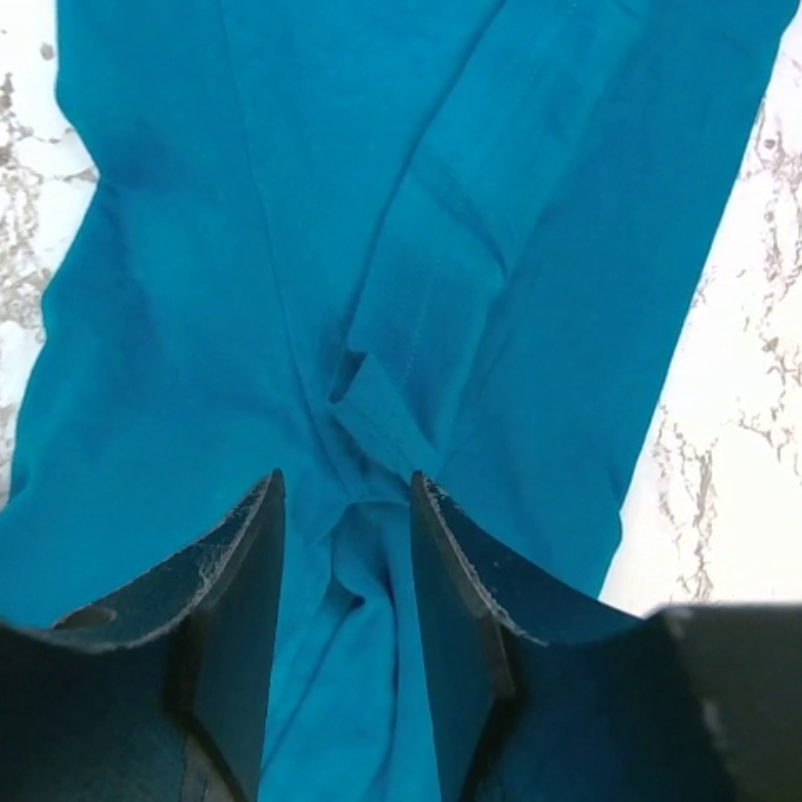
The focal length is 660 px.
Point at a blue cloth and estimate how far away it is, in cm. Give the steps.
Location: (393, 241)
Endpoints: (44, 309), (646, 422)
Size in the image = √((646 − 44)² + (422 − 309)²) = 613 px
Physical size ≈ 19.8 cm
Distance from the camera = focal length × physical size / size in the image = 660 × 19.8 / 613 = 21.3 cm
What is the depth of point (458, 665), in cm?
8.2
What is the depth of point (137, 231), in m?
0.198
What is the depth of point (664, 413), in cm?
23.2
